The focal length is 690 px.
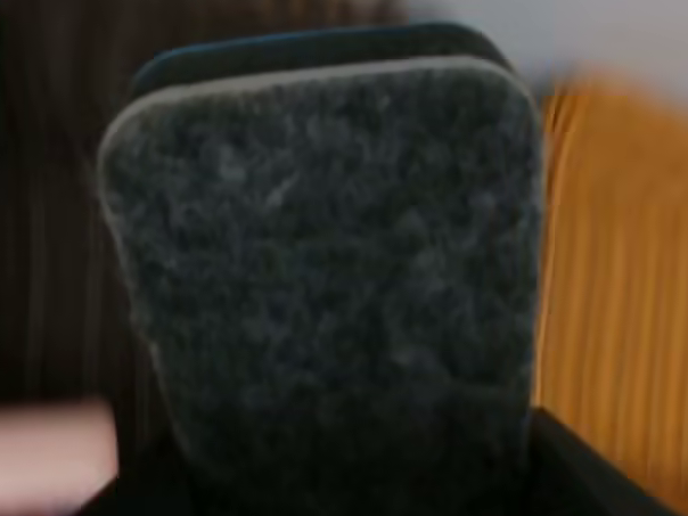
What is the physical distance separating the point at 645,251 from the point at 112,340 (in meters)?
0.29

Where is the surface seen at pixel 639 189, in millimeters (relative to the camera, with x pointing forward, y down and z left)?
(394, -38, -166)

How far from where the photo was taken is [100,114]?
0.28 m

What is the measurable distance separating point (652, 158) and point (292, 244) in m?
0.37

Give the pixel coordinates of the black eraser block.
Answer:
(326,271)

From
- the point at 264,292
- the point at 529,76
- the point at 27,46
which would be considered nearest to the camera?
the point at 264,292

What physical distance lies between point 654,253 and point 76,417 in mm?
318

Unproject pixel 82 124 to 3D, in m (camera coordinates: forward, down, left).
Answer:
(0.280, -0.054, 0.105)

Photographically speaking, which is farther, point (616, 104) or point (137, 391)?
point (616, 104)

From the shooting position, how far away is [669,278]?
15.85 inches

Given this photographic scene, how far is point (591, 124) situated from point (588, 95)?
1.6cm

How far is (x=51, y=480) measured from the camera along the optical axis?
21.8 centimetres

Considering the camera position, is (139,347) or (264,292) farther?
(139,347)

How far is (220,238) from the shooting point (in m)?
0.07

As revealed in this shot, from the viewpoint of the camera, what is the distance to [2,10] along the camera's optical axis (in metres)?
0.26

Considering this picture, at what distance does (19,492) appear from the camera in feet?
0.70

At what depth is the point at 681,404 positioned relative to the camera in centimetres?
40.3

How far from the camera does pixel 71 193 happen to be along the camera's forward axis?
28.0 centimetres
